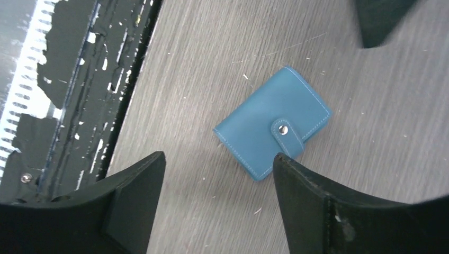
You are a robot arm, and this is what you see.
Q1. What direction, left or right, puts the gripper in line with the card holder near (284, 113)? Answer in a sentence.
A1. To grasp the card holder near (284, 113), the jaws have to slide right.

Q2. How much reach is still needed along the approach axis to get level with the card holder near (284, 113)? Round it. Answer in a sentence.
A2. For the fingertips to be even with the card holder near (284, 113), the arm must advance 8 cm.

